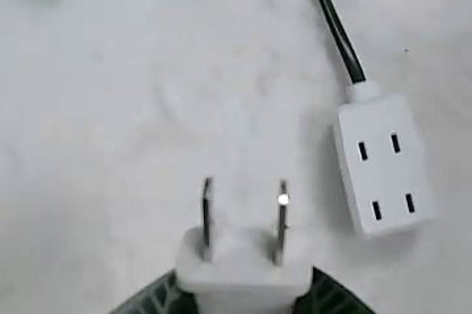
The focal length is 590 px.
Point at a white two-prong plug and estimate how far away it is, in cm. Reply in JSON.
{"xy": [246, 281], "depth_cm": 11.6}
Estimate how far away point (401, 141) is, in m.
0.221
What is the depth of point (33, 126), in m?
0.255
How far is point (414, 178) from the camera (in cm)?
21.9
